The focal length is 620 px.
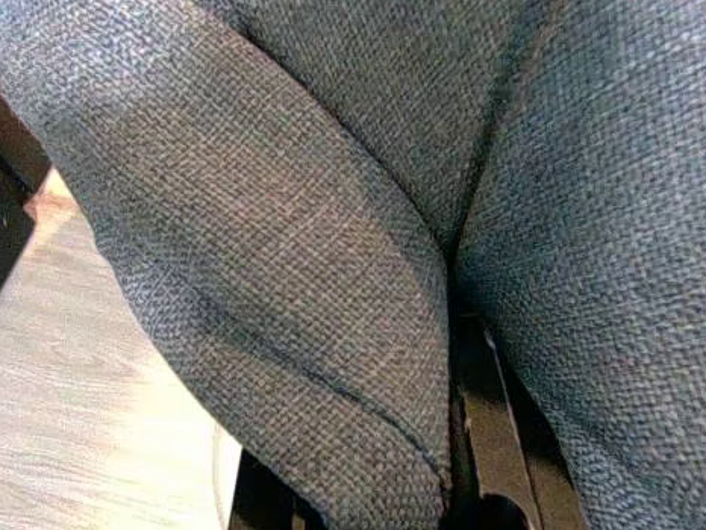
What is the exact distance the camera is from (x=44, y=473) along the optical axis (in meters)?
0.72

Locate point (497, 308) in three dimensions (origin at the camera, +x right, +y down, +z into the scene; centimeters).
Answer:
(1.9, 0.6, 8.2)

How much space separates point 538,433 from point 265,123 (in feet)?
0.16

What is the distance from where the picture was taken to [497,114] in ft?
0.23

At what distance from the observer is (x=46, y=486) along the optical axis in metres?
0.71

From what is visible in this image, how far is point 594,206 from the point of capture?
0.208ft

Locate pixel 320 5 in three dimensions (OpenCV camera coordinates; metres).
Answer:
(-0.004, -0.029, 0.068)

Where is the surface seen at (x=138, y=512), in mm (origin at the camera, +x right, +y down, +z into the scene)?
(-240, 277, 691)

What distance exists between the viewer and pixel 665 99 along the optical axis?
0.06 m

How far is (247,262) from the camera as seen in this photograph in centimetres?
6.4

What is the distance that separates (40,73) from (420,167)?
0.154 ft

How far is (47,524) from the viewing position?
696 millimetres

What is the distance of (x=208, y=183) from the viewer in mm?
65

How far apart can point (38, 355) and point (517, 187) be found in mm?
835

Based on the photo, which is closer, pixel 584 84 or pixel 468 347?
pixel 584 84

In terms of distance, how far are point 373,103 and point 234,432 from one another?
4.1 cm

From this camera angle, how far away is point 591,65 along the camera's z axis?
2.39 inches

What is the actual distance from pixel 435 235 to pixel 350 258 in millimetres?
21

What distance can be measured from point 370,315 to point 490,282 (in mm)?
22
